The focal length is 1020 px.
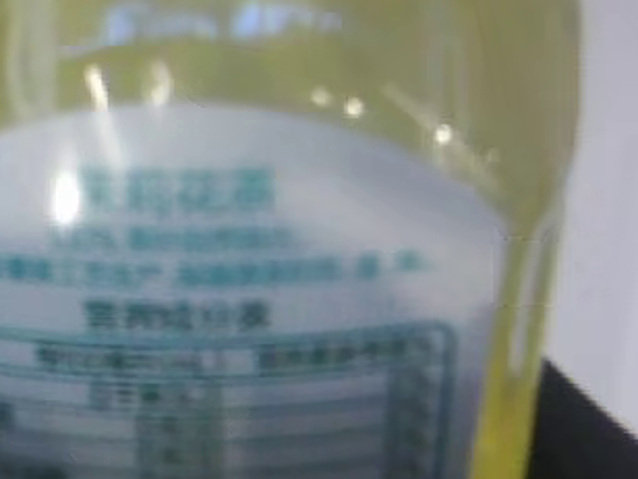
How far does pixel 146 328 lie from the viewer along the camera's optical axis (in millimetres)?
69

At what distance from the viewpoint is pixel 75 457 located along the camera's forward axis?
75mm

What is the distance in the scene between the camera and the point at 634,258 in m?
0.17

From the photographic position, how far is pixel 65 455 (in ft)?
0.25

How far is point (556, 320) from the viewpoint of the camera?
0.18m

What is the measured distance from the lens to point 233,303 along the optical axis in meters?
0.07

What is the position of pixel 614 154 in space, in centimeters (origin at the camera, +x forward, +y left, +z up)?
(16.4, -4.6, 1.4)

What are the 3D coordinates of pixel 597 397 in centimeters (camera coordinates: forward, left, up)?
(18.4, -4.6, -2.6)

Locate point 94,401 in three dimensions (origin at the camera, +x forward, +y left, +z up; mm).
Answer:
(72, 16, -11)

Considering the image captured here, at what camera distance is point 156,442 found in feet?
0.24

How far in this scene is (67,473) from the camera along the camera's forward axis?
2.98 inches

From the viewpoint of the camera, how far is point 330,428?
7.5 centimetres
